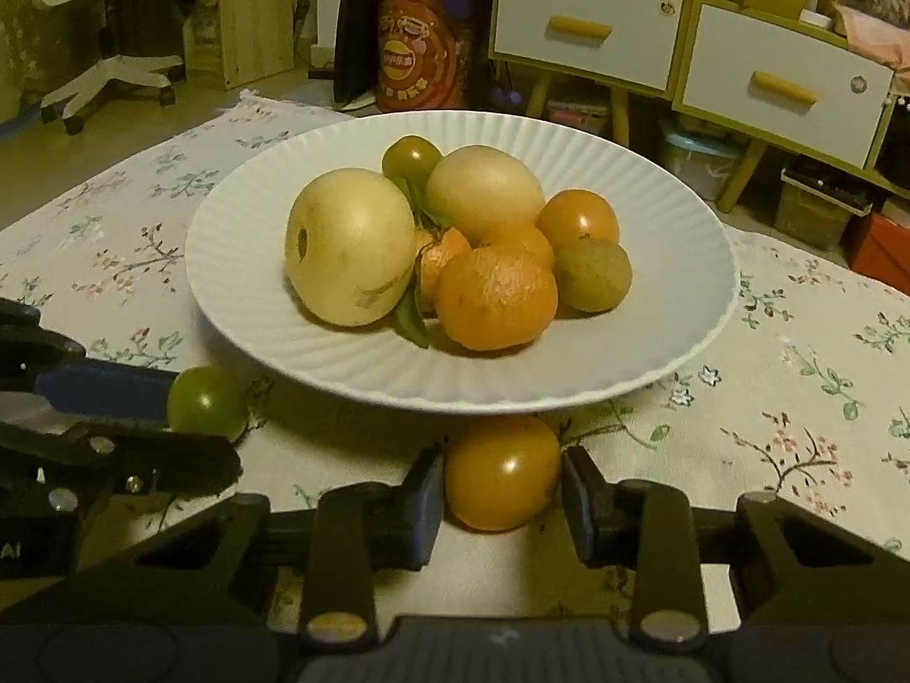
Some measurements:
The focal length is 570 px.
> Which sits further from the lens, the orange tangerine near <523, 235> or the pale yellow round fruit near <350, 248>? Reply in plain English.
The orange tangerine, it's more distant.
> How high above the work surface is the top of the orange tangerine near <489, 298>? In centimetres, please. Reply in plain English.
It reaches 4.7 centimetres.
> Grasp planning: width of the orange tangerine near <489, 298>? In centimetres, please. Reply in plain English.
It measures about 3.8 centimetres.
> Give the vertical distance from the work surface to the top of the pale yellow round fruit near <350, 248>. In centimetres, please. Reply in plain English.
Its top is 6.3 centimetres up.
